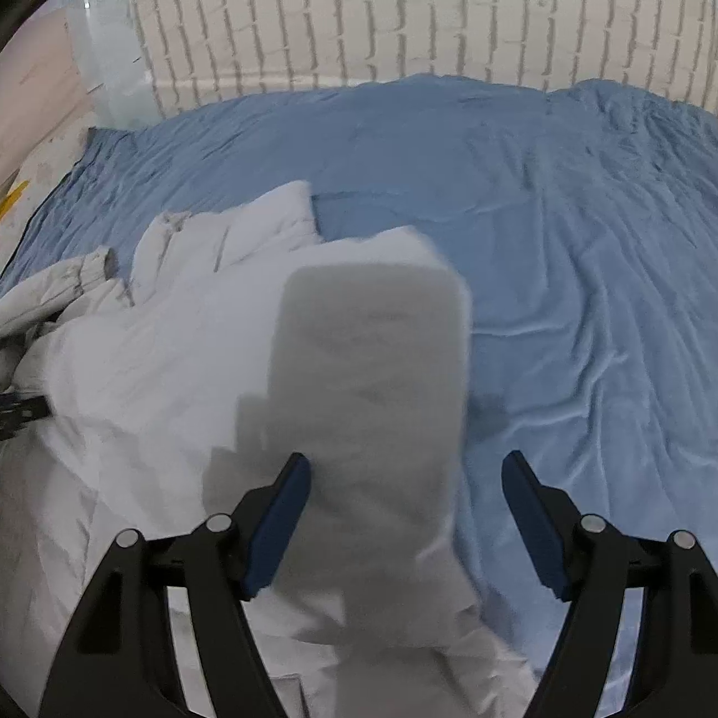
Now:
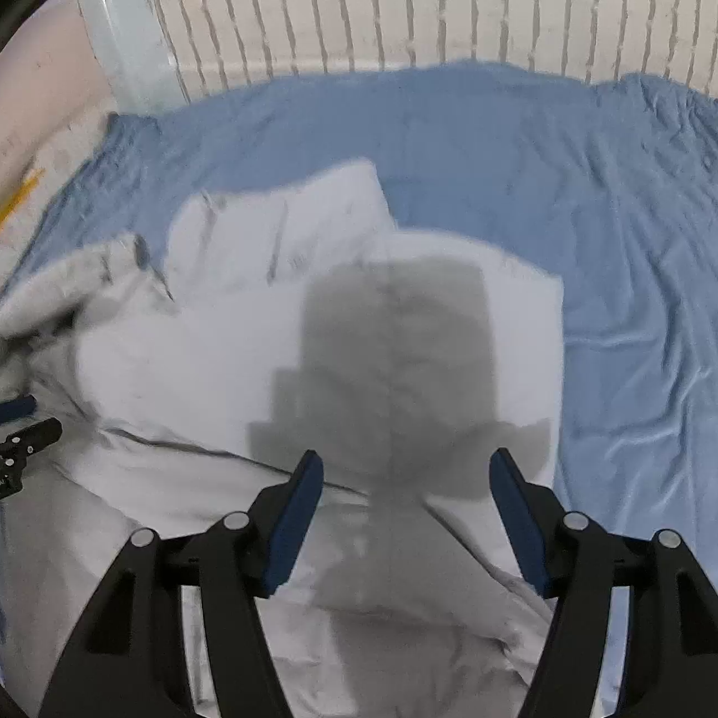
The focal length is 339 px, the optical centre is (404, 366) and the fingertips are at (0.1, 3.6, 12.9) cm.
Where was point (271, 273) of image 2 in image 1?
[214, 284]
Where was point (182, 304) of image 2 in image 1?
[143, 309]
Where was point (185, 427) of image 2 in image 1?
[150, 422]
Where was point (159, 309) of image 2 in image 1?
[124, 313]
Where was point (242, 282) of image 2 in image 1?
[189, 293]
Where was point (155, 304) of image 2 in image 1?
[121, 310]
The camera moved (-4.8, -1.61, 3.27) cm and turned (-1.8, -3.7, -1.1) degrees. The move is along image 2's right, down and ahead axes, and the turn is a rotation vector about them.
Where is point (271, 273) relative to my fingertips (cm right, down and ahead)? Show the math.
Same point in image 1: (214, 284)
Lens distortion: too large to triangulate
Depth ≈ 22.7 cm
Right of the camera ≈ -9.7 cm
Down from the camera ≈ -6.8 cm
From the fingertips = (right, down, depth) - fingertips = (-9.7, -6.8, 22.7) - (0.1, 3.6, 12.9) = (-9.8, -10.4, 9.8) cm
Would closing now pinch that exact spot? no
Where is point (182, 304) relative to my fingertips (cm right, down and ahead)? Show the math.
Same point in image 1: (143, 309)
Lens distortion: too large to triangulate
Depth ≈ 22.6 cm
Right of the camera ≈ -17.7 cm
Down from the camera ≈ -4.9 cm
From the fingertips = (right, down, depth) - fingertips = (-17.7, -4.9, 22.6) - (0.1, 3.6, 12.9) = (-17.8, -8.5, 9.7) cm
Would closing now pinch that exact spot? no
